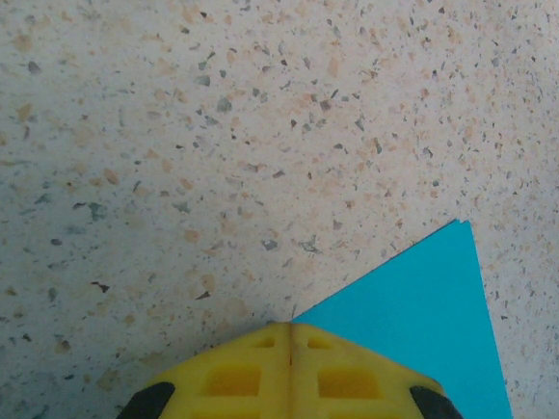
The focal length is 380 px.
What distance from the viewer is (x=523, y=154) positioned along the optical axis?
0.487 feet

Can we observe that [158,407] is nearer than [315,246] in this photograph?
Yes

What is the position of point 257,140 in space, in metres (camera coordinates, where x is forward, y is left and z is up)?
(0.093, 0.005, 0.017)

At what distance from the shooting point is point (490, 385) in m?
0.13

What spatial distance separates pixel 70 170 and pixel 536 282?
17.2 cm

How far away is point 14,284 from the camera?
0.07m

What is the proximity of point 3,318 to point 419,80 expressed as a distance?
125 mm

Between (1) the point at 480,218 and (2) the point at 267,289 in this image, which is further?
(1) the point at 480,218

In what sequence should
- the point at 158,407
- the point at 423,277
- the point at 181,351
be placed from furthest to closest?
the point at 423,277 > the point at 181,351 > the point at 158,407

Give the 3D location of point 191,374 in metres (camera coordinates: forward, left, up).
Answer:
(0.068, 0.016, -0.030)

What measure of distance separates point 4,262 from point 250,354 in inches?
1.92

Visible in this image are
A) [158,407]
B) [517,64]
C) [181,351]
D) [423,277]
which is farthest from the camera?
[517,64]

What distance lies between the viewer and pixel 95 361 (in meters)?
0.08

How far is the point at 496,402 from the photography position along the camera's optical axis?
0.14 m

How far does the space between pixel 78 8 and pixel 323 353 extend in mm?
84

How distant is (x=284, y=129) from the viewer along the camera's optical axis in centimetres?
9.6

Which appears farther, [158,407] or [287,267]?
[287,267]

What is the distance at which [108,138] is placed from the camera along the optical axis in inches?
3.03

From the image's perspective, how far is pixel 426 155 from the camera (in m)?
0.12

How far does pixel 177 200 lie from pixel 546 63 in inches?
6.58

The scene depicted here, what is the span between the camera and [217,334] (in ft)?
0.29

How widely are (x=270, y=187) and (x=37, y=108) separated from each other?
0.168 feet

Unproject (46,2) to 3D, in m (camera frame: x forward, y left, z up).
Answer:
(0.072, 0.045, 0.040)
